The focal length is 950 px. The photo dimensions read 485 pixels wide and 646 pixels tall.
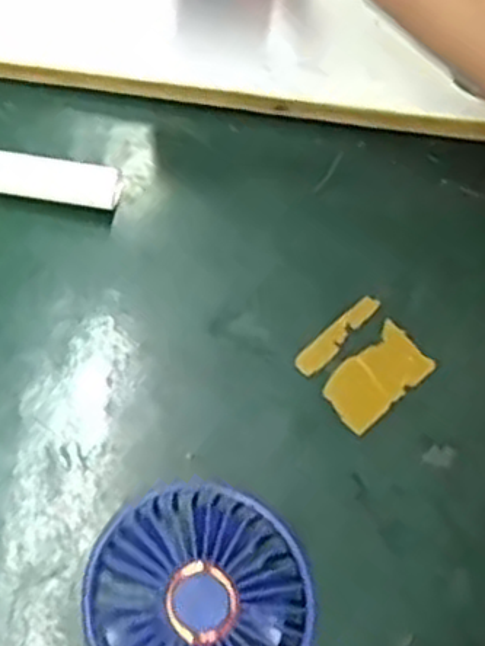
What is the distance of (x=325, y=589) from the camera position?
1.432 feet

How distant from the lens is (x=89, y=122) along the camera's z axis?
47.4 cm

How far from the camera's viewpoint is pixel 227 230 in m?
0.472

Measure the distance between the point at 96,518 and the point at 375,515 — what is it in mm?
123

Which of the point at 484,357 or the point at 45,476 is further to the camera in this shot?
the point at 484,357

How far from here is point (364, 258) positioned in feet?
1.582

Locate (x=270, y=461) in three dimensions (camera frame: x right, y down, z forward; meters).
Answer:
(0.011, 0.061, 0.447)

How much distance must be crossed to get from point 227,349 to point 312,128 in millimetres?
130

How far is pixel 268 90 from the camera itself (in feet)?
1.566

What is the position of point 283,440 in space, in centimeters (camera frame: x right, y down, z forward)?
(1.7, 5.2, 45.0)

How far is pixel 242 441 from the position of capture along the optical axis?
17.58 inches

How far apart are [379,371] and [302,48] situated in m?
0.166

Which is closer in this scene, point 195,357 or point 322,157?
point 195,357

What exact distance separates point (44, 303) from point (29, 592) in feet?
0.418

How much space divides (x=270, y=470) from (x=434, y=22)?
0.684 ft

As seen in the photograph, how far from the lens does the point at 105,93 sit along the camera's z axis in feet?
1.573

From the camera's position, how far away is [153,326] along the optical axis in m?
0.451

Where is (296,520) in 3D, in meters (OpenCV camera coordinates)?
(0.022, 0.085, 0.442)

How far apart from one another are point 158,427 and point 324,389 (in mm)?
80

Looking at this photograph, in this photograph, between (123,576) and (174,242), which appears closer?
(123,576)

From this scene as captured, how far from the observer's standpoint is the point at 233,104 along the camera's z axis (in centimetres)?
48.2
